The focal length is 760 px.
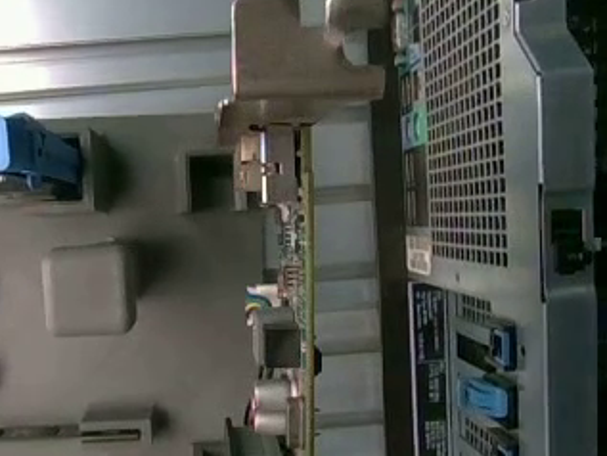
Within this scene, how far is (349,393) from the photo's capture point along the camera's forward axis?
40.3cm

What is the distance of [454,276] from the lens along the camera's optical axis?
31.9 cm

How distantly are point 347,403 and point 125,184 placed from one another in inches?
6.48

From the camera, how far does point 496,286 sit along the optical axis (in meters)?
0.275

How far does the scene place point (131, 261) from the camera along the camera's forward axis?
0.821ft

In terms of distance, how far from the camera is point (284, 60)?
13.3 cm

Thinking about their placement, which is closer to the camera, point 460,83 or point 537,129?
point 537,129

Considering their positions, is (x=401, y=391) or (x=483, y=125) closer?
(x=483, y=125)

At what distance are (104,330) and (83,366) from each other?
0.150m

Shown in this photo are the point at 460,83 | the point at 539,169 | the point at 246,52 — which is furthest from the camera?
the point at 460,83

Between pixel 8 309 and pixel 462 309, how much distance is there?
229 mm

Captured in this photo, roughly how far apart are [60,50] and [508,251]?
246 mm

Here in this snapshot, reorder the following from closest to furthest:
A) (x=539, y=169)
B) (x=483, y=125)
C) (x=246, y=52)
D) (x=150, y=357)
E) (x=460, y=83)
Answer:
1. (x=246, y=52)
2. (x=539, y=169)
3. (x=483, y=125)
4. (x=460, y=83)
5. (x=150, y=357)

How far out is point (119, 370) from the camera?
1.259 feet

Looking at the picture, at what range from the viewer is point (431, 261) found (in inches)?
13.75

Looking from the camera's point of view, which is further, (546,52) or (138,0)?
(138,0)

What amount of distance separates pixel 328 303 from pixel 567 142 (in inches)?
7.45

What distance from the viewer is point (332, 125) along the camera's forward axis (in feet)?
1.318

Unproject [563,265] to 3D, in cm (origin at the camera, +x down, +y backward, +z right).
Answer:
(1.2, -23.7, 7.8)

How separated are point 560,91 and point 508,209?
4.3cm

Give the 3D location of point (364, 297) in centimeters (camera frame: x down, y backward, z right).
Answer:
(3.8, -40.4, 3.2)

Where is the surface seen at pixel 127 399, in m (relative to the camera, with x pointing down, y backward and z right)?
(0.090, -0.384, -0.093)

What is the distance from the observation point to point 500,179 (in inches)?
10.58
